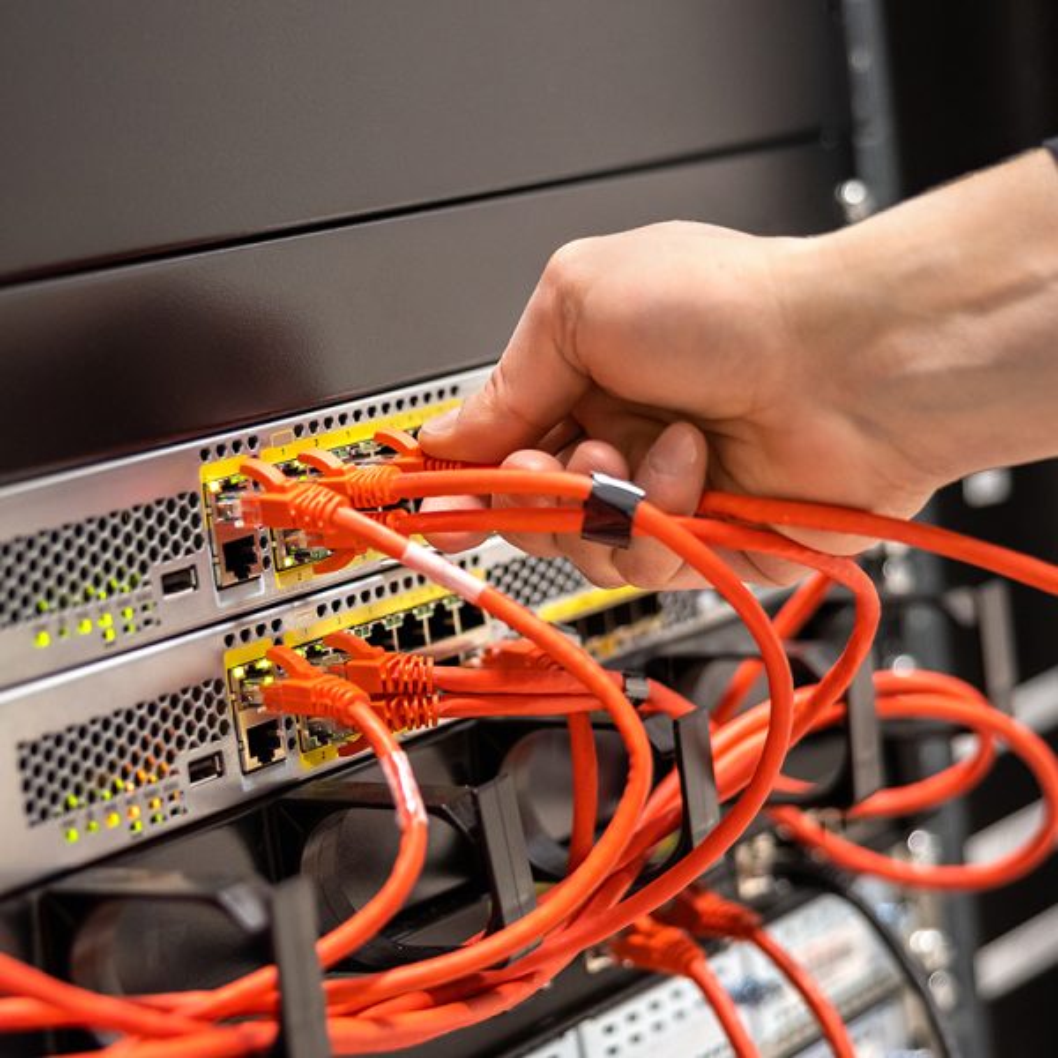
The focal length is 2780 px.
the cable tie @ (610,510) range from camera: 24 inches.
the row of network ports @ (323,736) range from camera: 27 inches.
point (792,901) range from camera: 33 inches.
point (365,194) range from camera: 27 inches.
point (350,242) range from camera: 27 inches.
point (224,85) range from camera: 26 inches.
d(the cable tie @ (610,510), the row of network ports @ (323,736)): 4 inches.
